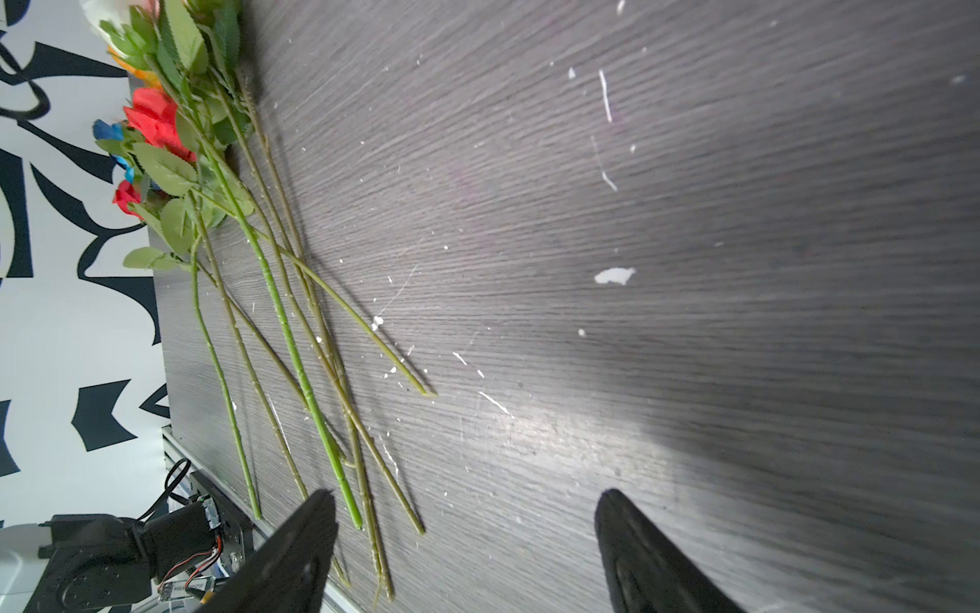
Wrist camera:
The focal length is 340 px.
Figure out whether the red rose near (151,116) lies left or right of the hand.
Left for the red rose near (151,116).
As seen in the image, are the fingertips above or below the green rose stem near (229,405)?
The fingertips appear below the green rose stem near (229,405) in the image.
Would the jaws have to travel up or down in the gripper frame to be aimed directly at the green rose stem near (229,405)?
It's down.
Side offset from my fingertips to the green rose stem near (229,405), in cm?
24.1 cm to the left, approximately.
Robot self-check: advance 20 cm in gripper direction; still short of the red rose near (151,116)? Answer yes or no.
Yes
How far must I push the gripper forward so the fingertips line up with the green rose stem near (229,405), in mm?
215 mm more.
